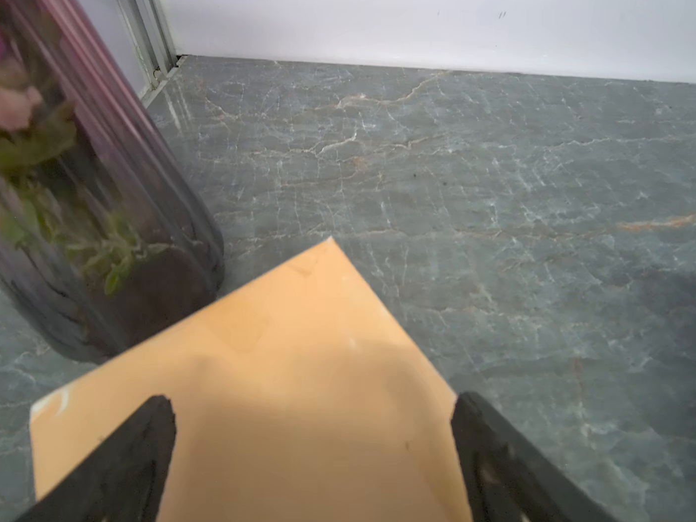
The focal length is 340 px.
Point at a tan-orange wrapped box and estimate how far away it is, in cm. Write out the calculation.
Position in the image: (262, 344)
Endpoints: (71, 383), (446, 383)
Apparent size = 446 - 71 = 375 px
Actual size ~ 13.2 cm
Depth = focal length * actual size / apparent size = 340 * 13.2 / 375 = 12.0 cm
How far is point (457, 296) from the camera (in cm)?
20.4
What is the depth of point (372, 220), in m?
0.24
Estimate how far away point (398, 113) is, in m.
0.32
